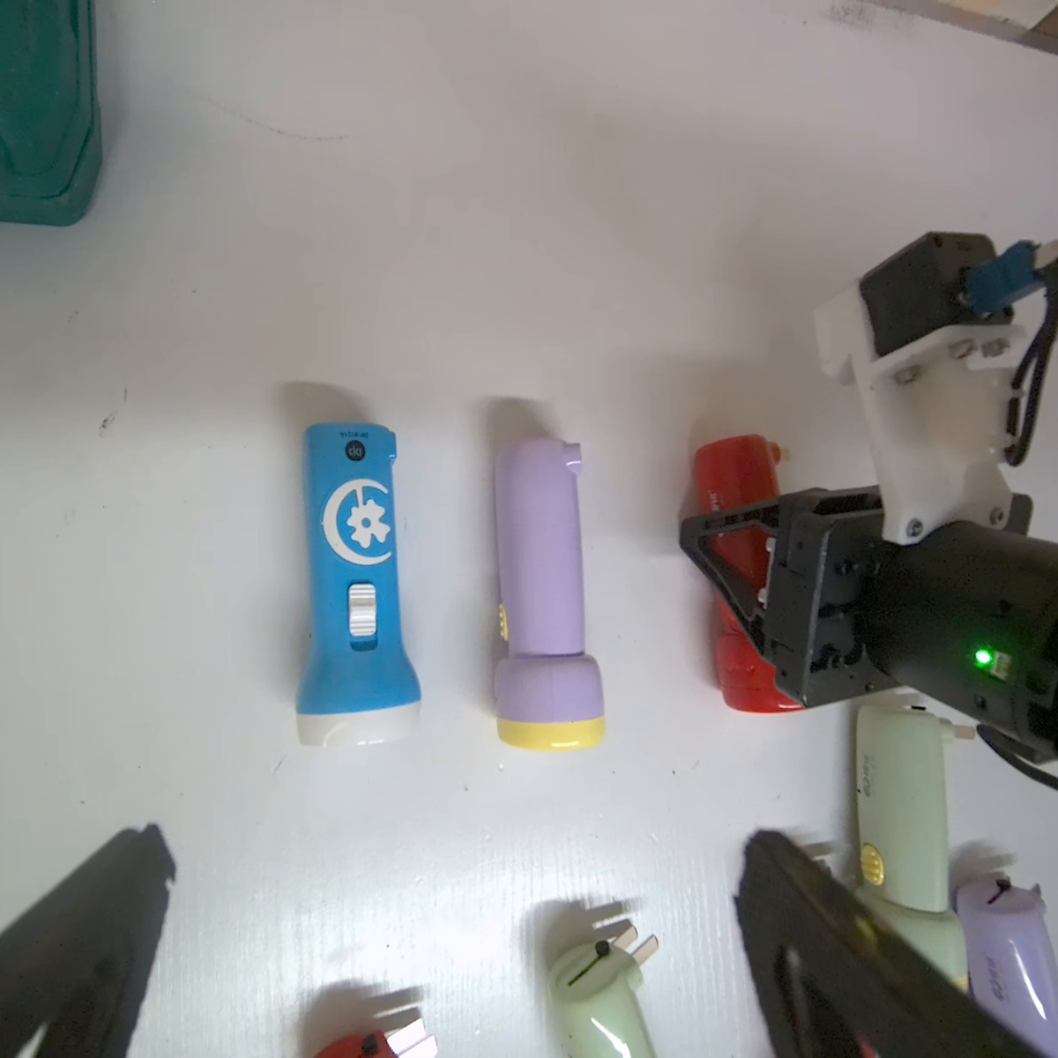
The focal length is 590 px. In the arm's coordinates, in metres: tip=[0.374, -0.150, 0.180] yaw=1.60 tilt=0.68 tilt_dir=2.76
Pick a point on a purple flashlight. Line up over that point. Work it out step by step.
Purple flashlight: at (541, 585)
Where the gripper would land: (349, 730)
Gap right in the picture ≈ 0.080 m
Gap up in the picture ≈ 0.049 m
Picture right, in the arm's axes = (cos(yaw), sin(yaw)) = (cos(1.60), sin(1.60)) = (-0.029, 1.000)
Picture up, in the arm's axes = (-sin(yaw), cos(yaw)) = (-1.000, -0.029)
Move = gap right × picture right + gap up × picture up = 0.080 × (-0.029, 1.000) + 0.049 × (-1.000, -0.029) = (-0.051, 0.079) m
Goal = tip + move = (0.374, -0.150) + (-0.051, 0.079) = (0.323, -0.071) m
Length of the move = √((-0.051)² + 0.079²) = 0.094 m
Lined up to begin with (within 0.02 m)? 0.094 ≥ 0.02, so no
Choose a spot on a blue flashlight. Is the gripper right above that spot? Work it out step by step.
Blue flashlight: at (360, 585)
Where the gripper would land: (349, 730)
Gap right in the picture ≈ 0.004 m
Gap up in the picture ≈ 0.048 m
Picture right, in the arm's axes = (cos(yaw), sin(yaw)) = (cos(1.60), sin(1.60)) = (-0.029, 1.000)
Picture up, in the arm's axes = (-sin(yaw), cos(yaw)) = (-1.000, -0.029)
Move = gap right × picture right + gap up × picture up = 0.004 × (-0.029, 1.000) + 0.048 × (-1.000, -0.029) = (-0.048, 0.003) m
Goal = tip + move = (0.374, -0.150) + (-0.048, 0.003) = (0.326, -0.147) m
Length of the move = √((-0.048)² + 0.003²) = 0.048 m
Lined up (within 0.02 m)? 0.048 ≥ 0.02, so no
